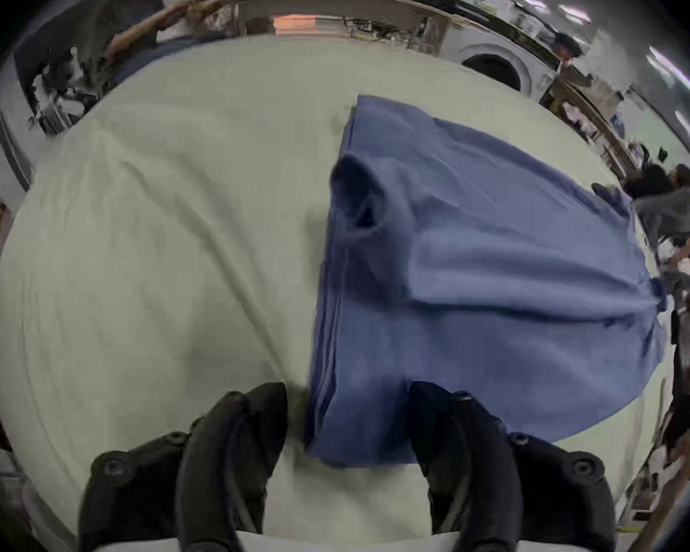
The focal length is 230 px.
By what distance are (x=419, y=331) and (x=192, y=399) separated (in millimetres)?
131

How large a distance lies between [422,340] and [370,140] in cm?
16.0

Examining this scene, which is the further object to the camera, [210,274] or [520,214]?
[520,214]

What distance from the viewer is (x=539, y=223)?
0.166m

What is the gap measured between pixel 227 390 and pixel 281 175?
118 mm

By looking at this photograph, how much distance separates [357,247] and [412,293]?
0.043m

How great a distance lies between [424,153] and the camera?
172 mm

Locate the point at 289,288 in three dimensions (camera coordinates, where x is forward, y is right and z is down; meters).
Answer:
(0.101, -0.025, 0.006)

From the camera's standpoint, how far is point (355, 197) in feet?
0.420

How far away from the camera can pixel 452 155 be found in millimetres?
178

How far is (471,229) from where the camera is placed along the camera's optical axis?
15.1 cm

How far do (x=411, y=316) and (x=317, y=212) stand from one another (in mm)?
82

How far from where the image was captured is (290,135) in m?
0.136

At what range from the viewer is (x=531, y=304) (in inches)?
5.37

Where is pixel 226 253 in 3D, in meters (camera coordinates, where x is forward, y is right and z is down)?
(0.104, -0.059, -0.011)

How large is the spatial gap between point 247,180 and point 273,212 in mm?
32

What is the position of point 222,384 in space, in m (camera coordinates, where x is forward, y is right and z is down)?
(0.085, -0.056, 0.049)

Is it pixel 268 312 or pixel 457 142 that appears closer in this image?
pixel 268 312

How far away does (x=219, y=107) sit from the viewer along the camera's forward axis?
0.150 m

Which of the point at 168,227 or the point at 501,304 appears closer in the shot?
the point at 168,227

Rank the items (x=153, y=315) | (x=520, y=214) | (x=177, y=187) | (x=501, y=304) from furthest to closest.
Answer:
1. (x=520, y=214)
2. (x=501, y=304)
3. (x=177, y=187)
4. (x=153, y=315)

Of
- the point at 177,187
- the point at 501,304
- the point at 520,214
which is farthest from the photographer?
the point at 520,214

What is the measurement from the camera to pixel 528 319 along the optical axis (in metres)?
0.139
